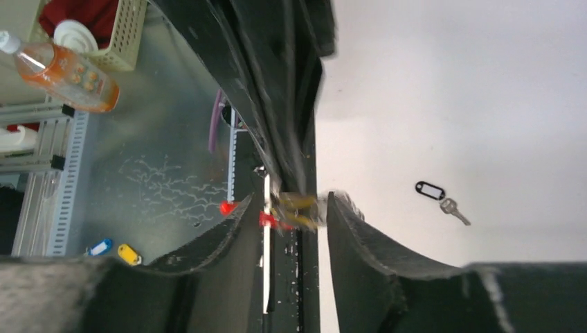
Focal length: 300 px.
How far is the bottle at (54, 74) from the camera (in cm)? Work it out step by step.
Real size ≈ 8.6 cm
Endpoints: (46, 91), (68, 48)
Apparent size = √((68 − 46)² + (91 − 48)²) = 48 px
Distance from the camera = focal length × real size / apparent size = 300 × 8.6 / 48 = 53.8 cm
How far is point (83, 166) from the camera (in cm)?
62.2
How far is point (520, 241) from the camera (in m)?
0.459
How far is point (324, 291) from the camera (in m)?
0.492
